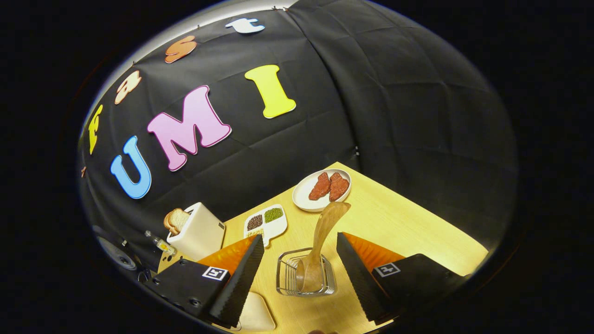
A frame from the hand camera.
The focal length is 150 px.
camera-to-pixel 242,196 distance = 63.7 centimetres
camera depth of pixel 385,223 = 24.4 centimetres
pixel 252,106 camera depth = 56.7 centimetres
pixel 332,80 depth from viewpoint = 67.2 centimetres
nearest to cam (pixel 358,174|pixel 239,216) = pixel 358,174
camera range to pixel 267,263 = 28.7 centimetres
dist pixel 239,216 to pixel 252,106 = 52.7 centimetres
